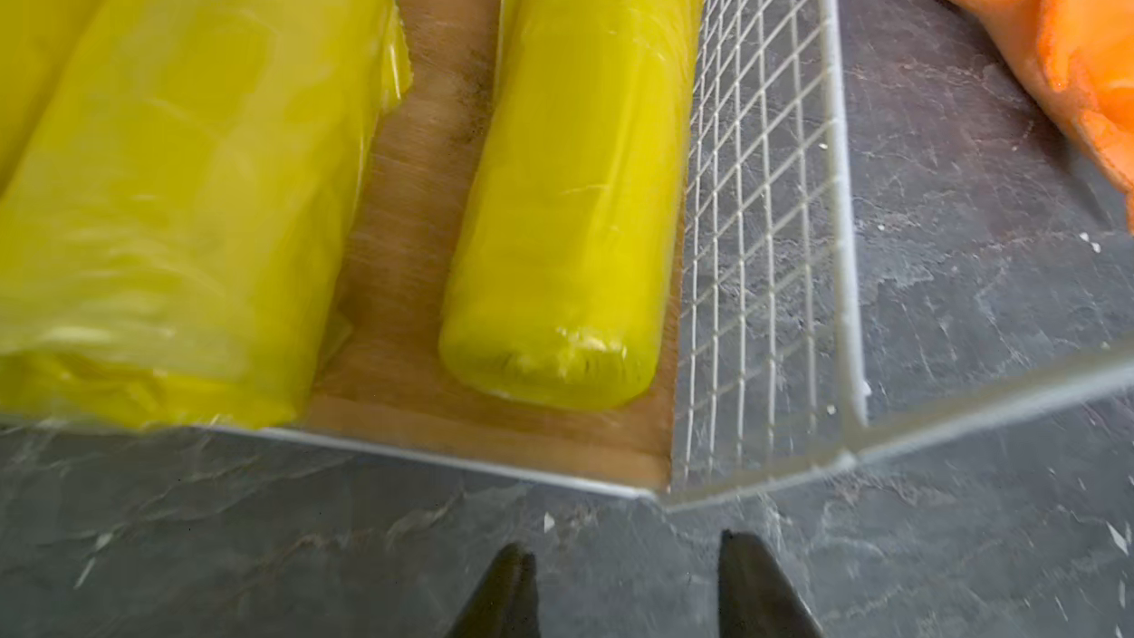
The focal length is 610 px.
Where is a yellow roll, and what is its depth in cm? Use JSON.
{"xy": [562, 269], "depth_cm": 11.3}
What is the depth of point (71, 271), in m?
0.078
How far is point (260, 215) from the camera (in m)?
0.094
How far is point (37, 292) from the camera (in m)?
0.076
